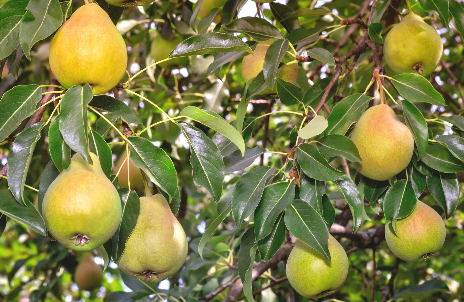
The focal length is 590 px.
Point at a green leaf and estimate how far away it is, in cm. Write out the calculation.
Location: (22, 159)
Edge pixels: (13, 195), (31, 125)
Size in the image = sqrt((31 - 13)^2 + (195 - 125)^2) = 72 px
Actual size ≈ 6.9 cm
Distance from the camera = focal length * actual size / size in the image = 590 * 6.9 / 72 = 56.5 cm
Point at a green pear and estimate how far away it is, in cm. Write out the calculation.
Location: (81, 205)
Edge pixels: (80, 250), (81, 157)
Size in the image = sqrt((81 - 80)^2 + (250 - 157)^2) = 93 px
Actual size ≈ 8.5 cm
Distance from the camera = focal length * actual size / size in the image = 590 * 8.5 / 93 = 53.9 cm
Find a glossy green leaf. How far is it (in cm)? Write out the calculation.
Location: (204, 161)
Edge pixels: (189, 123), (219, 197)
Size in the image = sqrt((219 - 189)^2 + (197 - 123)^2) = 80 px
Actual size ≈ 8.4 cm
Distance from the camera = focal length * actual size / size in the image = 590 * 8.4 / 80 = 62.0 cm
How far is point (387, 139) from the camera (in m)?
0.64
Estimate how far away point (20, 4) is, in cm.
59.8
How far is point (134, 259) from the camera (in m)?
0.61
